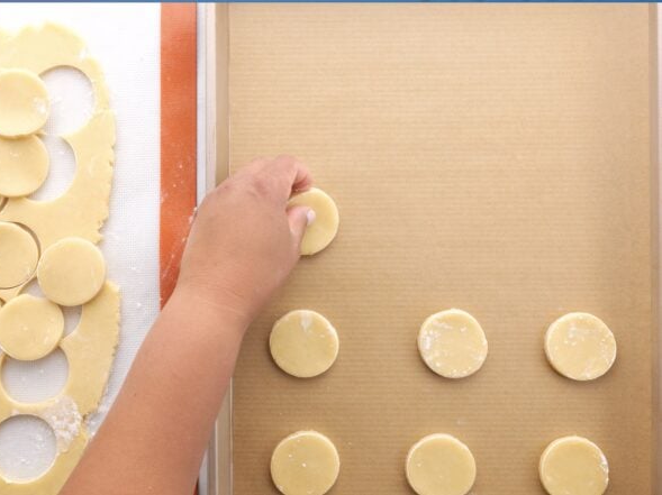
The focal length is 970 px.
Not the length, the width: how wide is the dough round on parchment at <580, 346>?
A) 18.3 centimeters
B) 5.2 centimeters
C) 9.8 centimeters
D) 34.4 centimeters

B

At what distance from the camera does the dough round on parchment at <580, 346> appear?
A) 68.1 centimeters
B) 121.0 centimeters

A

